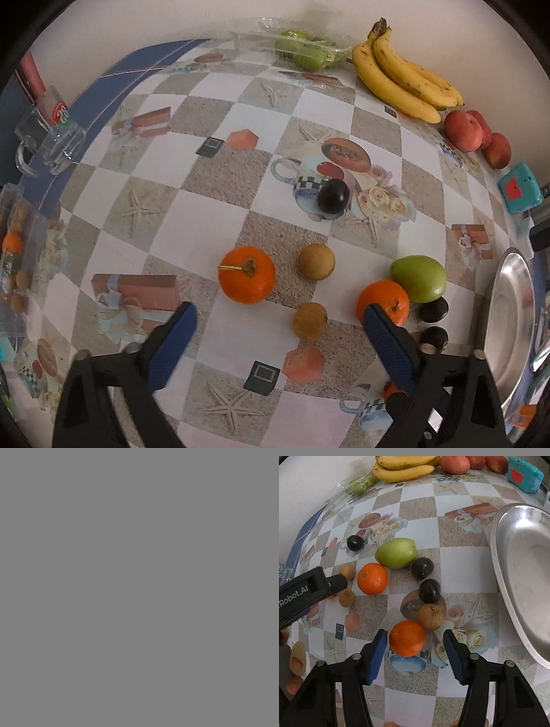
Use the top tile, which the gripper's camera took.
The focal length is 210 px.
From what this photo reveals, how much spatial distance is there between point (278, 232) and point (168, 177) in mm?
114

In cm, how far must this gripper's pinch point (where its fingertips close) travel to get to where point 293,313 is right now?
2.4

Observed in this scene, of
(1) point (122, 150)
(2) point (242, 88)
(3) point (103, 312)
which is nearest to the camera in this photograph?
(3) point (103, 312)

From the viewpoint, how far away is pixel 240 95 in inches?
7.98

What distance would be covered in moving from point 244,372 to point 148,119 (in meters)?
0.28

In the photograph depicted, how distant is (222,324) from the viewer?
0.14 m

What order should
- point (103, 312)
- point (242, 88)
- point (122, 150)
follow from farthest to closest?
1. point (242, 88)
2. point (122, 150)
3. point (103, 312)

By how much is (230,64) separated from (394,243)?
1.089ft

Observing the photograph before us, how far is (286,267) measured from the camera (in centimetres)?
15.5

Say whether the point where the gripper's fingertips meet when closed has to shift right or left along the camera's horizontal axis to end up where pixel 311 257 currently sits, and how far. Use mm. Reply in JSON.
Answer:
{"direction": "right", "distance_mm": 22}

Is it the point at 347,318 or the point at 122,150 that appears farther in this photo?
the point at 122,150

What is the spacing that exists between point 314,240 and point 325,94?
7.76 inches

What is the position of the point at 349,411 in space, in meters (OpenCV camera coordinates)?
(0.057, 0.135, 0.122)

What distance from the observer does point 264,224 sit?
164 mm

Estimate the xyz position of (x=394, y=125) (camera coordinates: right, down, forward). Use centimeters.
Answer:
(15.0, -15.1, 21.4)

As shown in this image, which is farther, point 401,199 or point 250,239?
point 401,199

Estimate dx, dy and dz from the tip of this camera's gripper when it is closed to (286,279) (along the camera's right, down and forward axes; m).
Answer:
(0.006, -0.008, 0.022)

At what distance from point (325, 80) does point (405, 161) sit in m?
0.17

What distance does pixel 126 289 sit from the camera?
13.7cm

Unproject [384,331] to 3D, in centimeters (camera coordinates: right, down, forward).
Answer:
(4.9, 4.1, 8.2)

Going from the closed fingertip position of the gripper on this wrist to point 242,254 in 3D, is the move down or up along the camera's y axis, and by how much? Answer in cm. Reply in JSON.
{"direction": "up", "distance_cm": 2.8}

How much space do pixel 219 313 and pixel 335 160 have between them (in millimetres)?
169

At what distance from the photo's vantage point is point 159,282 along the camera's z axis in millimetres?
142

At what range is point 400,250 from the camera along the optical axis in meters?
0.17

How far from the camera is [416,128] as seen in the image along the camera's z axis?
0.22 m

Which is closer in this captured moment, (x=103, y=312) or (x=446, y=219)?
(x=103, y=312)

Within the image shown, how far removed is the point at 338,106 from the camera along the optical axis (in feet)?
0.70
